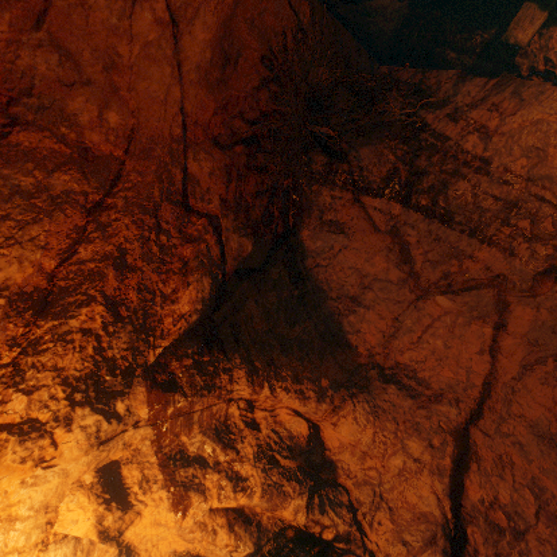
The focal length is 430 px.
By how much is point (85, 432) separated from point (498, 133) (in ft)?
13.4

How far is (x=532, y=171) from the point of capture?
336cm

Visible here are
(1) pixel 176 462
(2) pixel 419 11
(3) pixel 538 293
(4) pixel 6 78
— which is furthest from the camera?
(2) pixel 419 11

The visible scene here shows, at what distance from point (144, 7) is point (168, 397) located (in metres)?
2.84

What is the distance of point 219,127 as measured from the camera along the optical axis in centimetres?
349

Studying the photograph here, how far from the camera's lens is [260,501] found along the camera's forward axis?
12.9 feet

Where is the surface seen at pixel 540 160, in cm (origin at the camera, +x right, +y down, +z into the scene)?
(223, -100, 330)

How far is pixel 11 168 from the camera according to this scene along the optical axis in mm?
2615

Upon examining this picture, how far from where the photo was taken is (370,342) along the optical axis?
415 centimetres

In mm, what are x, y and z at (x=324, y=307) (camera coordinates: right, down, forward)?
(491, 267, 4359)

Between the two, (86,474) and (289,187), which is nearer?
(86,474)

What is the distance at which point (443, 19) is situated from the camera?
165 inches

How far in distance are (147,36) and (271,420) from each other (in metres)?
3.32

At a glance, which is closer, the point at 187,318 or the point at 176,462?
the point at 187,318

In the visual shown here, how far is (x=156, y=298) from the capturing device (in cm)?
343

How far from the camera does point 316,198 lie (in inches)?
167

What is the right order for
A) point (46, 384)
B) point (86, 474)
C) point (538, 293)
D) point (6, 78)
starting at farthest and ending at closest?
point (86, 474) → point (538, 293) → point (46, 384) → point (6, 78)

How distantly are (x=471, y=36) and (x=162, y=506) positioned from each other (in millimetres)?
5194

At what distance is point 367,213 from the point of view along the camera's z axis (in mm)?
4154

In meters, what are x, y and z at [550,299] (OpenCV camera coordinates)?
(2.22, 0.17, 3.27)

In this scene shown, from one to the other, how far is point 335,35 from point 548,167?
2.41m

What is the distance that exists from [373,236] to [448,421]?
180 cm
